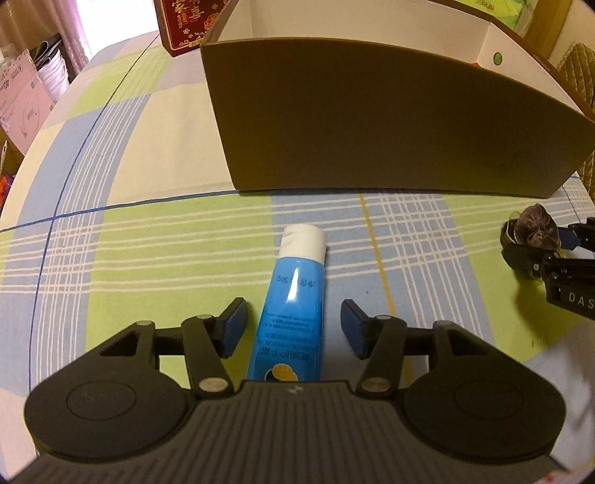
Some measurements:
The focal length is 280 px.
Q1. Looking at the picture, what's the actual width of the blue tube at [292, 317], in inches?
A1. around 1.3 in

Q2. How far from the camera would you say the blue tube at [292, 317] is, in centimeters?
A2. around 13.8 cm

